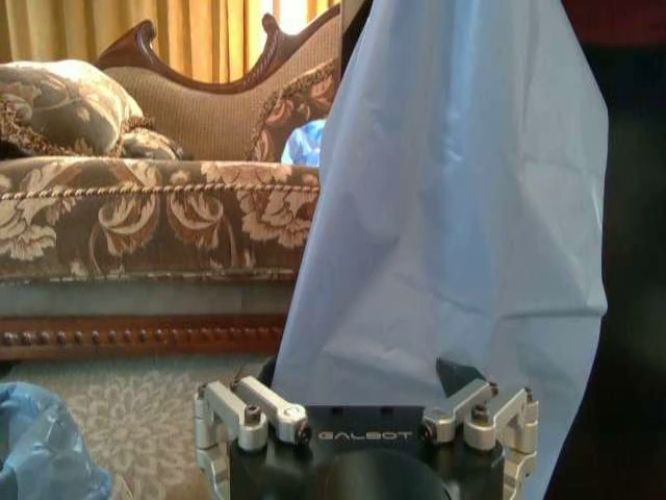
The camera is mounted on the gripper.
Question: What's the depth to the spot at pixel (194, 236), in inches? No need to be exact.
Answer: 33 inches from the camera.

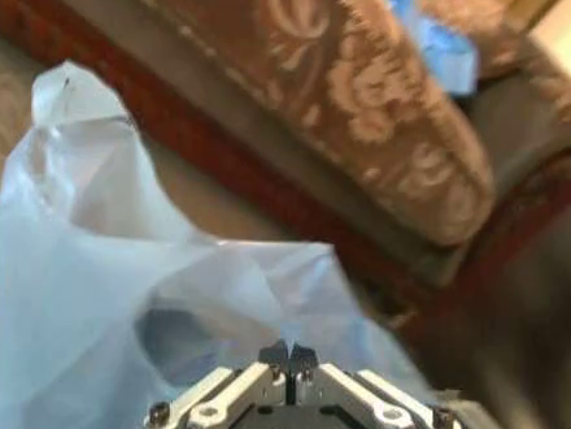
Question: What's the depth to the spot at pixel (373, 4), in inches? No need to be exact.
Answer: 29 inches from the camera.

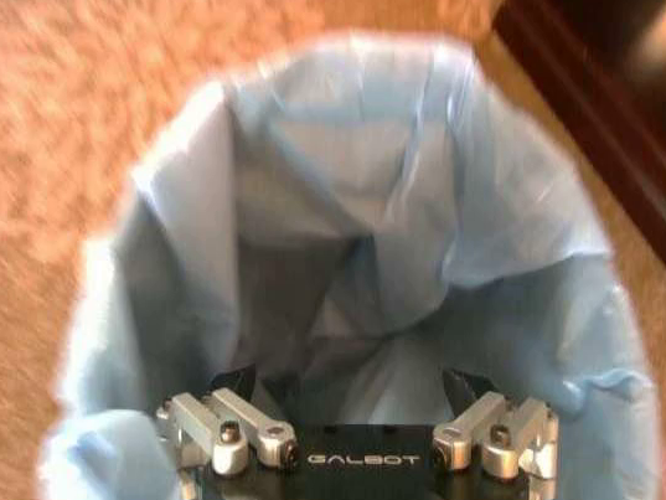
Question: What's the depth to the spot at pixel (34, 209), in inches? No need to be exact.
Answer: 16 inches from the camera.

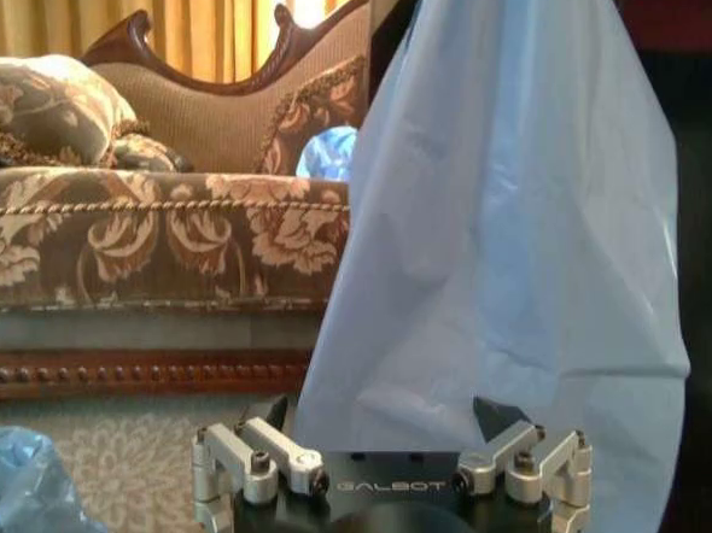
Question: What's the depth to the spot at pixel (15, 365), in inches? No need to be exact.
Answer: 34 inches from the camera.

